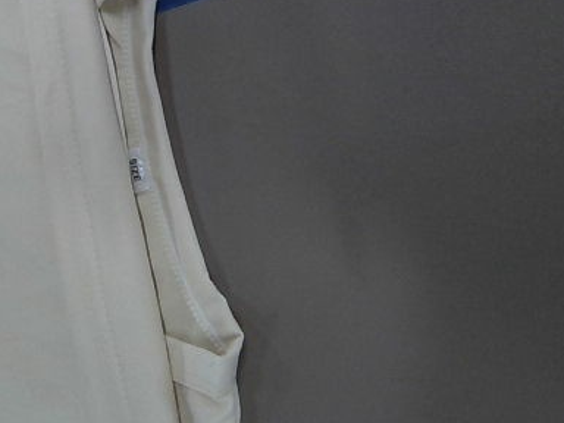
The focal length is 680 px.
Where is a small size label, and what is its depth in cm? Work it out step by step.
Position in the image: (138, 166)
Endpoints: (134, 148), (144, 190)
Span in pixels = sqrt((144 - 134)^2 + (190 - 148)^2) = 43 px
Physical span ≈ 1.9 cm
Distance from the camera = focal length * physical span / span in pixels = 680 * 1.9 / 43 = 30.0 cm
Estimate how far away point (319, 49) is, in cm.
26.4
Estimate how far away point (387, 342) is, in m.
0.26
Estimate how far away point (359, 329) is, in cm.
26.0
